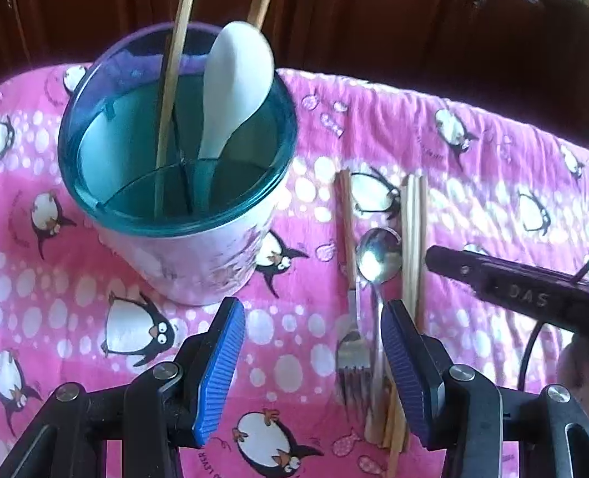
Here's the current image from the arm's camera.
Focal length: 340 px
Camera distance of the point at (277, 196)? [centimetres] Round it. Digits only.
16
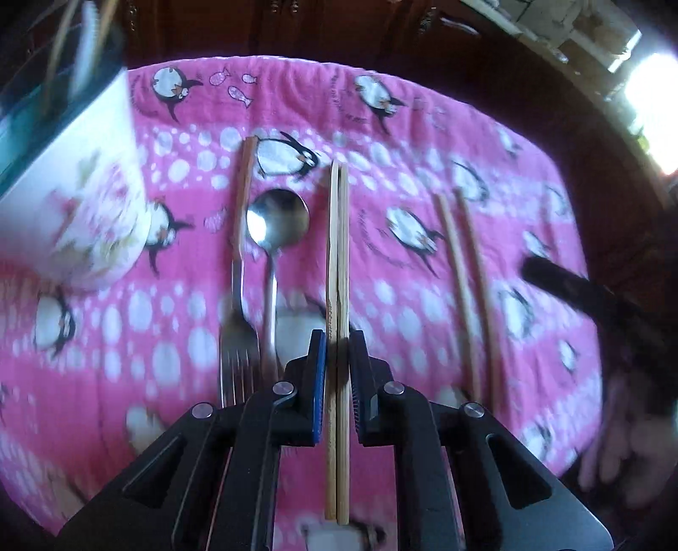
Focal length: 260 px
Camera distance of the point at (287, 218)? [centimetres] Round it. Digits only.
16
